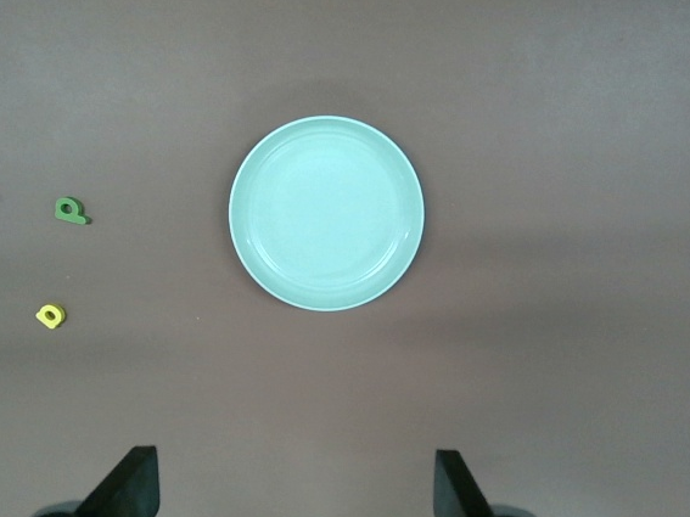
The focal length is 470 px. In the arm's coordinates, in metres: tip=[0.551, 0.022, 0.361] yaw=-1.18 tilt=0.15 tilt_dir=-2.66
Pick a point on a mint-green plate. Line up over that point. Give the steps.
Mint-green plate: at (326, 201)
Where the gripper would land: (313, 258)
Gap right in the picture ≈ 0.014 m
Gap up in the picture ≈ 0.061 m
Picture right, in the arm's axes = (cos(yaw), sin(yaw)) = (cos(-1.18), sin(-1.18)) = (0.381, -0.925)
Picture up, in the arm's axes = (-sin(yaw), cos(yaw)) = (0.925, 0.381)
Move = gap right × picture right + gap up × picture up = 0.014 × (0.381, -0.925) + 0.061 × (0.925, 0.381) = (0.062, 0.010) m
Target = tip + move = (0.551, 0.022) + (0.062, 0.010) = (0.613, 0.032) m
Distance to move = √(0.062² + 0.010²) = 0.063 m
Already lined up (within 0.02 m)? 0.063 ≥ 0.02, so no
